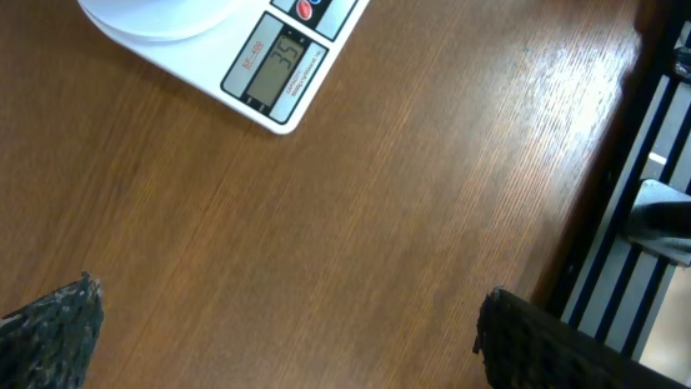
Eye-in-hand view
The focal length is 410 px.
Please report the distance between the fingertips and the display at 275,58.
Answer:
Something like 23.3 cm.
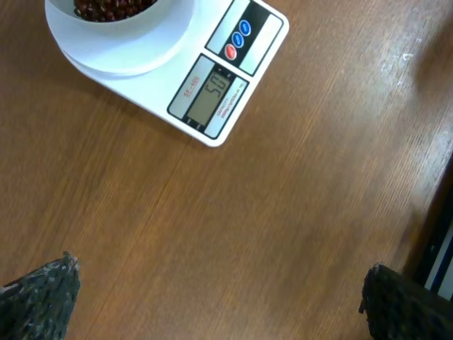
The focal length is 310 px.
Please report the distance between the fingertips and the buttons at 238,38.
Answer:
Something like 26.5 cm.
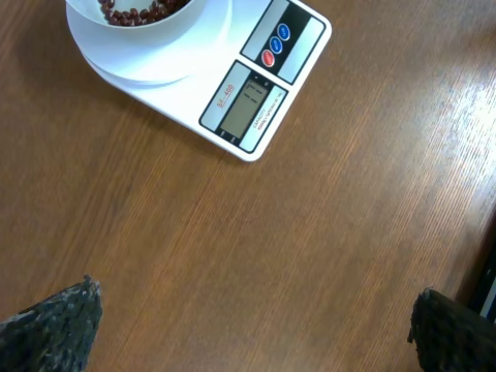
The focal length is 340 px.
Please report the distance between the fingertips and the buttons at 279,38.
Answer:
Something like 26.9 cm.
